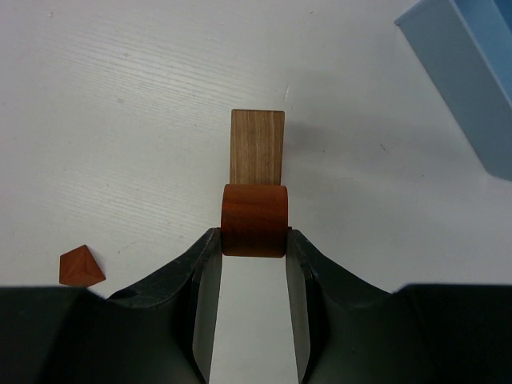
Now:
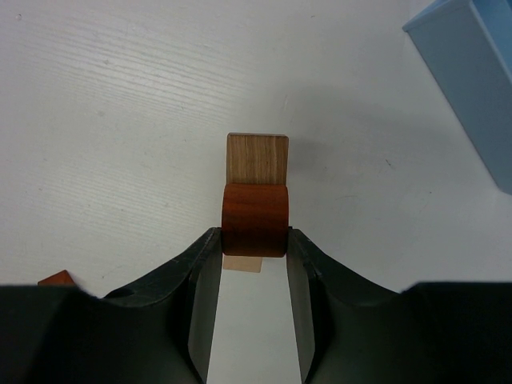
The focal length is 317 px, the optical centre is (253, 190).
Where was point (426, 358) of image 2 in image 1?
on the gripper
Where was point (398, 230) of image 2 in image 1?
[393, 211]
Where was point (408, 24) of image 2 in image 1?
[400, 18]
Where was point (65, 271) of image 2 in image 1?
[84, 246]
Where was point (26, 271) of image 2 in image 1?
[50, 245]
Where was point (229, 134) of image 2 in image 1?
[233, 110]
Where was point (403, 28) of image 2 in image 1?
[395, 22]
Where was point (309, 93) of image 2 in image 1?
[308, 82]
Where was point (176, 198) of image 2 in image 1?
[186, 178]
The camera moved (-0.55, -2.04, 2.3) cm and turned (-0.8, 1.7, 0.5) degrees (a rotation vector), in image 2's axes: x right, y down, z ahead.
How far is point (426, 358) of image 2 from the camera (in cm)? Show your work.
Match in image 1: it moves with the camera, so can't triangulate
Depth by eye ≈ 3.3 cm
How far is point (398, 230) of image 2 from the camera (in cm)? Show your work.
Match in image 1: (393, 211)
Lens distortion: small
With the camera's turn undone = (393, 211) rotated by (0.8, -1.7, -0.5) degrees = (382, 205)
Shift in y = 205 - 230 = -25 px
Pixels from centre = 205 - 190 = 15 px
Depth = (focal length × move down - pixels from centre × move ahead) / shift = (317 × (-2.04) - 15 × 2.3) / (-25) = (-646.68 - 34.5) / (-25) = -681.18 / (-25) = 27.2 cm
